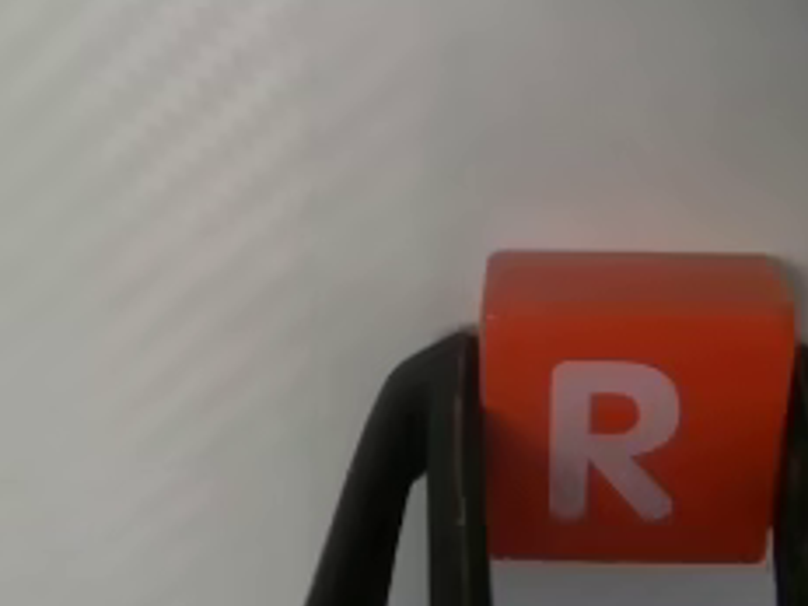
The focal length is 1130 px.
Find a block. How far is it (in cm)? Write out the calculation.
Position in the image: (638, 341)
Opposite edges: (638, 253), (638, 562)
Size in pixels = 562 - 253 = 309 px
Real size: about 3.1 cm
Distance = focal length * real size / size in pixels = 1130 * 3.1 / 309 = 11.3 cm
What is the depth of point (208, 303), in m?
0.119
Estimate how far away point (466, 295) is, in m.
0.118
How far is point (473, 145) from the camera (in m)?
0.110
